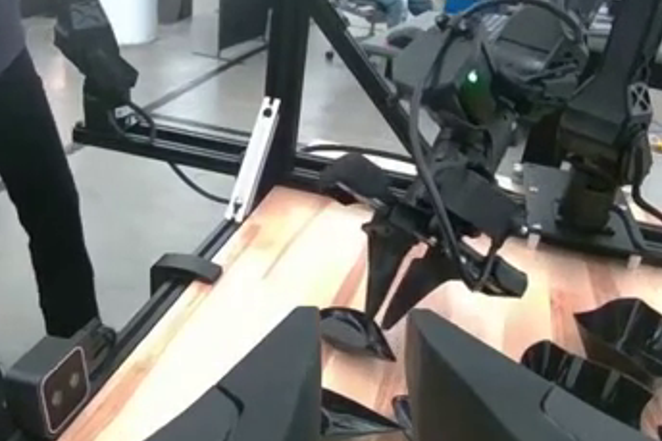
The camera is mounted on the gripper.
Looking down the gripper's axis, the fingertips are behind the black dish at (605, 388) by 28 centimeters.
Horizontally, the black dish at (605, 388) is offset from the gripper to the right.
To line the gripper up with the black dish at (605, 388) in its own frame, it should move 21 centimeters to the right and 21 centimeters down.
